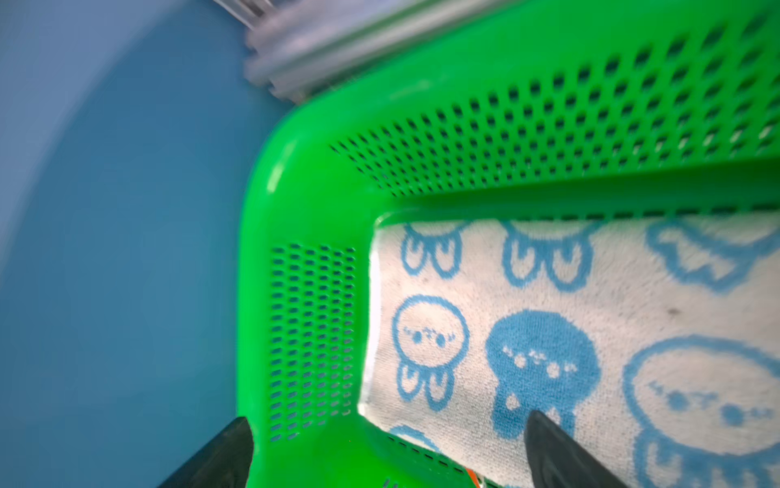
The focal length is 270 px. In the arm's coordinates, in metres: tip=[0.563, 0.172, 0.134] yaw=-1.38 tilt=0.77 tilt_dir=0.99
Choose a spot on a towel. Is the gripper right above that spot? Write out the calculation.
Towel: at (613, 326)
Going straight down, the gripper lands at: (477, 338)
Gap right in the picture ≈ 0.073 m
Gap up in the picture ≈ 0.015 m
Picture right, in the arm's axes = (cos(yaw), sin(yaw)) = (cos(-1.38), sin(-1.38)) = (0.190, -0.982)
Picture up, in the arm's axes = (-sin(yaw), cos(yaw)) = (0.982, 0.190)
Move = gap right × picture right + gap up × picture up = 0.073 × (0.190, -0.982) + 0.015 × (0.982, 0.190) = (0.029, -0.069) m
New position = tip + move = (0.563, 0.172) + (0.029, -0.069) = (0.592, 0.103) m
Distance to move = √(0.029² + (-0.069)²) = 0.075 m
Lined up (within 0.02 m)? 0.075 ≥ 0.02, so no
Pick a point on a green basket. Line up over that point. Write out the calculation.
Green basket: at (575, 109)
Going straight down, the gripper lands at: (477, 338)
Gap right in the picture ≈ 0.058 m
Gap up in the picture ≈ 0.112 m
Picture right, in the arm's axes = (cos(yaw), sin(yaw)) = (cos(-1.38), sin(-1.38)) = (0.190, -0.982)
Picture up, in the arm's axes = (-sin(yaw), cos(yaw)) = (0.982, 0.190)
Move = gap right × picture right + gap up × picture up = 0.058 × (0.190, -0.982) + 0.112 × (0.982, 0.190) = (0.121, -0.036) m
New position = tip + move = (0.563, 0.172) + (0.121, -0.036) = (0.684, 0.136) m
Distance to move = √(0.121² + (-0.036)²) = 0.126 m
Already lined up (within 0.02 m)? 0.126 ≥ 0.02, so no
